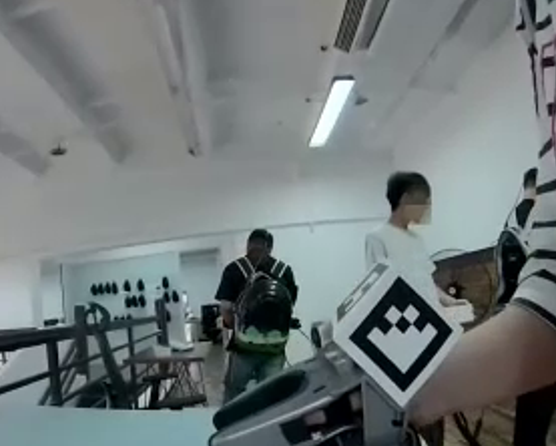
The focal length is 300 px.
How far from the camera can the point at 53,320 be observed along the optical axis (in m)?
4.028

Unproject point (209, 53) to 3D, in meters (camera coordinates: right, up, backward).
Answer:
(-0.578, 1.816, -3.194)

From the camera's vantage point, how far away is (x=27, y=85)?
264.8 cm

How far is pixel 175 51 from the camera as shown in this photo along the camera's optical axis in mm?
2748

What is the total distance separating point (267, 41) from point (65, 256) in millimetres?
4189

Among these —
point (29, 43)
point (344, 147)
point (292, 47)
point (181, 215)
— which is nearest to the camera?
point (29, 43)

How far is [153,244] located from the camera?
4.486 metres

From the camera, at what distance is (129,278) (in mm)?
4789

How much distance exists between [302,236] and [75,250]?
11.680 feet

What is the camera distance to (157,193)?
15.090ft

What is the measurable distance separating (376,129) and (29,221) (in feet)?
18.989

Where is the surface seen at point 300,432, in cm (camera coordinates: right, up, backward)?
(2.7, -14.2, -19.1)

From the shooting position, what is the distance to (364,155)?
5393 mm

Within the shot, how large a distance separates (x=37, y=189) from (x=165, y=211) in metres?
2.351

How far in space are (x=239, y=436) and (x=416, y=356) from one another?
5.09 inches

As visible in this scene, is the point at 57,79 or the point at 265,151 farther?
the point at 265,151

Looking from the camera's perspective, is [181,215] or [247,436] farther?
[181,215]

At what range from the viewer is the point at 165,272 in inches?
195.78

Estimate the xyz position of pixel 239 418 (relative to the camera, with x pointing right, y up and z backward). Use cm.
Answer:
(-2.3, -17.9, -24.9)

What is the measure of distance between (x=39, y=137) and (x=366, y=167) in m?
4.978

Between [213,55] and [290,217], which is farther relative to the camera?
[290,217]

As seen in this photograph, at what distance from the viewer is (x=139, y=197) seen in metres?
4.523

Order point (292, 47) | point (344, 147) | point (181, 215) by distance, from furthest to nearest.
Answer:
point (344, 147) > point (181, 215) > point (292, 47)
